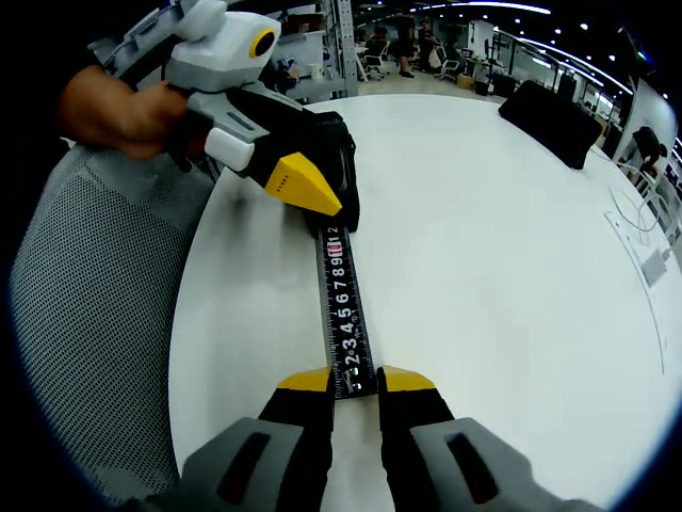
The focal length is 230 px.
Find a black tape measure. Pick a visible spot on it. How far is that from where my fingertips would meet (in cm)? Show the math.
Where the fingertips would meet: pixel (356, 365), depth ≈ 12.5 cm
Black tape measure: pixel (348, 352), depth ≈ 12.0 cm
Forward = object depth - fingertip depth = 12.0 - 12.5 = -0.5 cm
Right of the fingertips ≈ -0.4 cm
Down from the fingertips ≈ -1.1 cm
Total distance = sqrt(forward^2 + right^2 + down^2) = sqrt((-0.5)^2 + (-0.4)^2 + (-1.1)^2) = 1.3 cm
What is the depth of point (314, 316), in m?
0.148
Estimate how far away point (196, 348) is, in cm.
13.8
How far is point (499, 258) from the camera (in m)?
0.159
